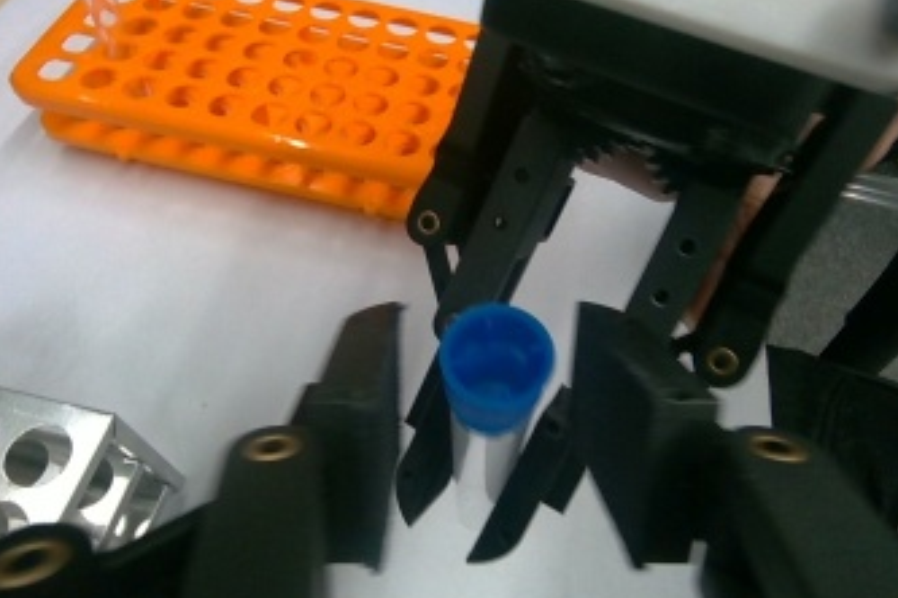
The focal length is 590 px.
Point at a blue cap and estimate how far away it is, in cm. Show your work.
Position in the image: (494, 354)
Edges: (443, 343), (540, 391)
Size in the image = sqrt((540 - 443)**2 + (391 - 343)**2) = 108 px
Real size ~ 1.5 cm
Depth = focal length * real size / size in the image = 590 * 1.5 / 108 = 8.2 cm
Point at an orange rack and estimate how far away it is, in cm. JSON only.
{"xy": [284, 92], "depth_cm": 30.1}
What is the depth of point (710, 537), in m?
0.07
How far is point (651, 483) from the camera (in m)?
0.08
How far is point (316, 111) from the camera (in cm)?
29.0
